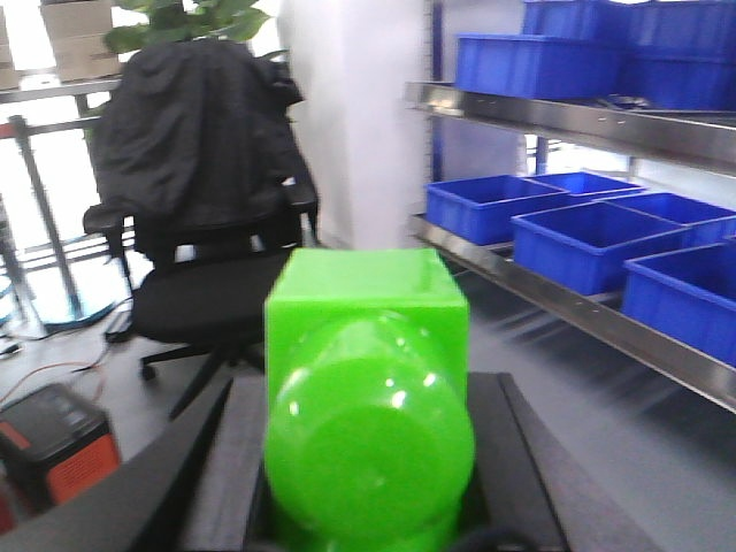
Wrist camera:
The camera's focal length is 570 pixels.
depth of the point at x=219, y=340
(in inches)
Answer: 64.5in.
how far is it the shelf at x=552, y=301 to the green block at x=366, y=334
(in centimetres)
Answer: 176.6cm.
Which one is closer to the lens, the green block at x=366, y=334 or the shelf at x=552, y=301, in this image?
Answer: The green block.
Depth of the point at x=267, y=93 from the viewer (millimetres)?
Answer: 1942mm.
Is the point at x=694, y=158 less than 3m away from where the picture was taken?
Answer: Yep.
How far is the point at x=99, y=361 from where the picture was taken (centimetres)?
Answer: 220.1cm.
